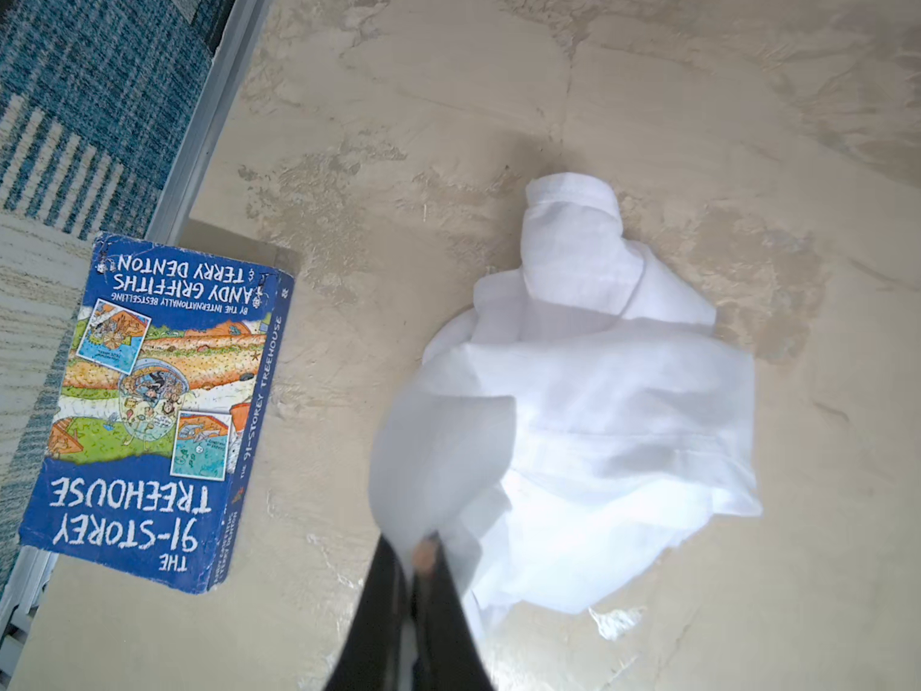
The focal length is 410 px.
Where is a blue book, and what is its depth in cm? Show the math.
Position in the image: (138, 493)
Endpoints: (62, 386), (257, 437)
Size in pixels = √((257 - 62)² + (437 - 386)²) = 202 px
Real size ≈ 13.4 cm
Depth = focal length × real size / size in pixels = 410 × 13.4 / 202 = 27.2 cm
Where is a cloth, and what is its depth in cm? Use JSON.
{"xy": [565, 437], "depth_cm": 17.1}
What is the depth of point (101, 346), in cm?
27.6
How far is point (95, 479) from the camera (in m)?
0.267
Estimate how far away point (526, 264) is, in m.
0.216
